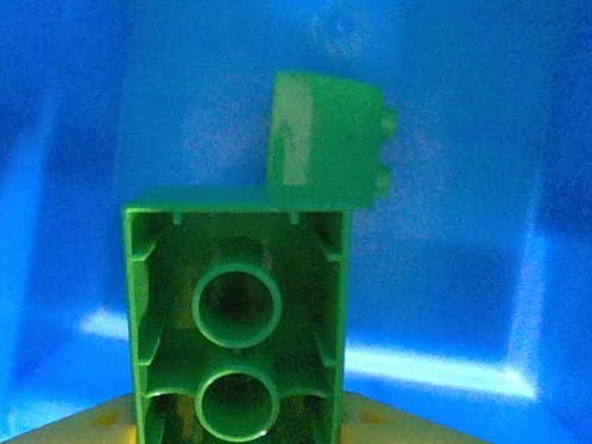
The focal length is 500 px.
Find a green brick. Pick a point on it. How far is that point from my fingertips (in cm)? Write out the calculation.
Where the fingertips would meet: pixel (238, 420), depth ≈ 9.3 cm
Green brick: pixel (259, 401), depth ≈ 7.9 cm
Ahead = object depth - fingertip depth = 7.9 - 9.3 = -1.4 cm
Right of the fingertips ≈ 0.3 cm
Down from the fingertips ≈ -0.8 cm
Distance = √(ahead² + right² + down²) = √((-1.4)² + 0.3² + (-0.8)²) = 1.6 cm
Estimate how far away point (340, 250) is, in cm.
6.9
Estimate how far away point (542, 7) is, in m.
0.139
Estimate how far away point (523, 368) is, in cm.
14.6
